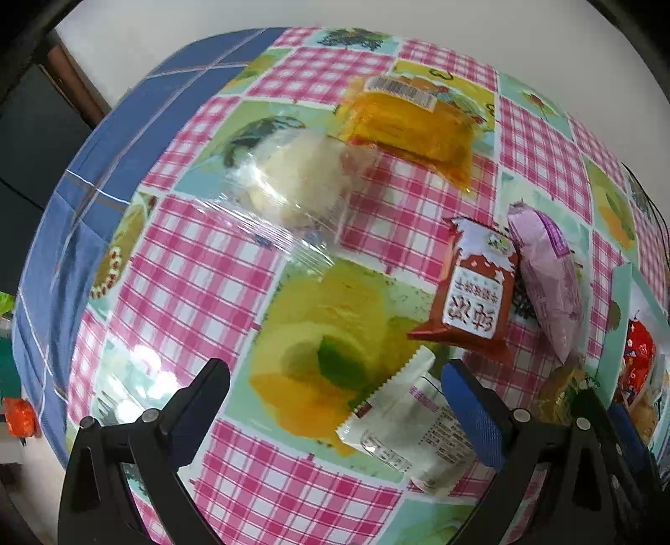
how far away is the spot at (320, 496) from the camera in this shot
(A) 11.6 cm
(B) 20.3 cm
A
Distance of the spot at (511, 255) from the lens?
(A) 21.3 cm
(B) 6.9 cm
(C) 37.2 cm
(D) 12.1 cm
D
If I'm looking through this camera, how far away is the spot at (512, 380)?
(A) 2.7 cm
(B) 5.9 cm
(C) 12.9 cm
C
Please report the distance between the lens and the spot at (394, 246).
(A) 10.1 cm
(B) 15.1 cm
B
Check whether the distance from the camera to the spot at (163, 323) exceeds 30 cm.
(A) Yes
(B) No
B
